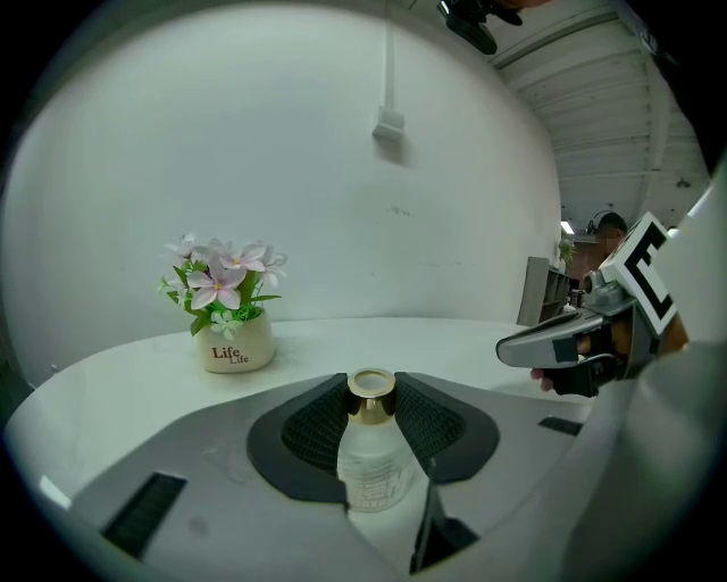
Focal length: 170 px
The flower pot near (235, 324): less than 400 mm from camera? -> yes
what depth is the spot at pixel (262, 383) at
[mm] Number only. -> 193
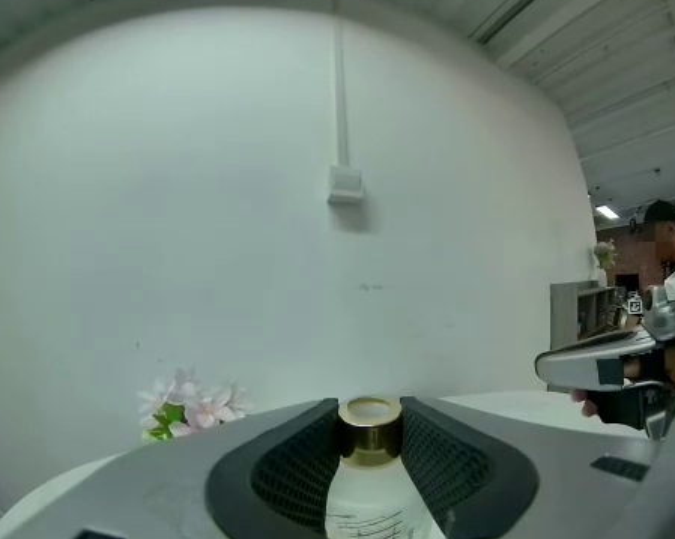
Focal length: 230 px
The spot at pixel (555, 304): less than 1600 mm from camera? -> yes
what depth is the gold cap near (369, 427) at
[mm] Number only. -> 88
